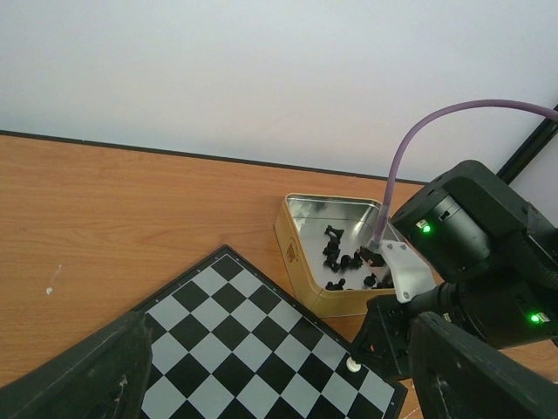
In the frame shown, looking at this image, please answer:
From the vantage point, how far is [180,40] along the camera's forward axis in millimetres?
519

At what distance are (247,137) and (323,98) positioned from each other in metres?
0.163

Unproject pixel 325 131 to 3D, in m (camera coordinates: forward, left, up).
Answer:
(0.687, -0.100, 0.159)

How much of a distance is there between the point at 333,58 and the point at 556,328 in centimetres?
51.2

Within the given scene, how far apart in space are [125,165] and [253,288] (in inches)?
12.00

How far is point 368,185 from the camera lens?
722 mm

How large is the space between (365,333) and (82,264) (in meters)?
0.330

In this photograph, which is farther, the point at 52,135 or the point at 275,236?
the point at 52,135

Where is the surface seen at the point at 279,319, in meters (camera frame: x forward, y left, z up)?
(0.402, -0.004, -0.129)

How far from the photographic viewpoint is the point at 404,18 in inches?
22.05

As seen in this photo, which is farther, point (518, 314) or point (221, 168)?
point (221, 168)

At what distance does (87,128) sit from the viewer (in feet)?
1.930

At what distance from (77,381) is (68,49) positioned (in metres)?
0.580

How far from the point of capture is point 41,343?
32.6cm

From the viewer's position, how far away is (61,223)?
0.435 m

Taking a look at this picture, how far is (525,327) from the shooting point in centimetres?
21.0

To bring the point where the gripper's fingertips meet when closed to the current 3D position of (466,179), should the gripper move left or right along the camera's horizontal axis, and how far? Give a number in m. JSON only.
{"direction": "right", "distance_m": 0.115}

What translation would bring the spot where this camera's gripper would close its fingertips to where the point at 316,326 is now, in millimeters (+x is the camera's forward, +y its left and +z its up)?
(316, -47, -104)

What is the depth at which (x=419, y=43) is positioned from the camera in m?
0.595

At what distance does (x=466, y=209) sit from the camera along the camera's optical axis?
21.4 cm

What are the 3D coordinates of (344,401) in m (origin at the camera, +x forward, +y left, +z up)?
(0.351, -0.071, -0.198)

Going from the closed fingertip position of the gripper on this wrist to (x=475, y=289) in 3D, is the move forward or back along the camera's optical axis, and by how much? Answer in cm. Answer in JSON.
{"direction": "forward", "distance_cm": 14.1}

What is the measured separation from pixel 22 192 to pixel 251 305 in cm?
34.5

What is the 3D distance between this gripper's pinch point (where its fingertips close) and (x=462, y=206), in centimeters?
17.2

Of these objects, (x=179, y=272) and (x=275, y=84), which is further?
(x=275, y=84)

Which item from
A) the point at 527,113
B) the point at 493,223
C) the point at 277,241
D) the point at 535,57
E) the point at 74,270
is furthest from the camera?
the point at 527,113

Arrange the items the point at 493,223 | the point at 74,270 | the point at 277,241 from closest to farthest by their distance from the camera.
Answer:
the point at 493,223 < the point at 74,270 < the point at 277,241
